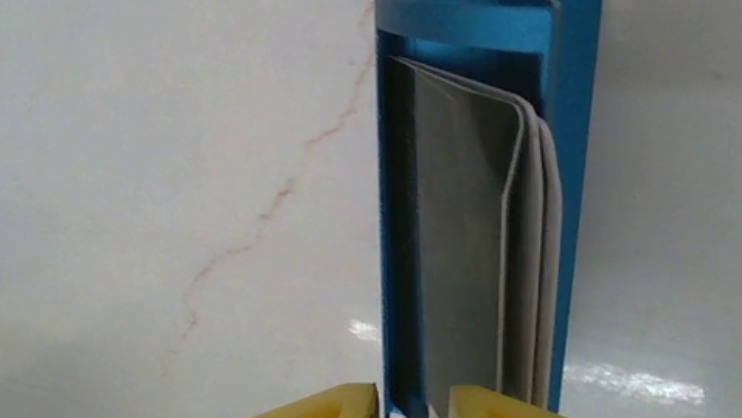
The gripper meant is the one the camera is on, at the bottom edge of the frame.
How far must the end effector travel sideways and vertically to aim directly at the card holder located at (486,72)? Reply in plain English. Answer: Move 1.3 centimetres right and 4.2 centimetres up to align with the card holder.
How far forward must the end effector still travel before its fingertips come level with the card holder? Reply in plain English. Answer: 4.0 centimetres more.
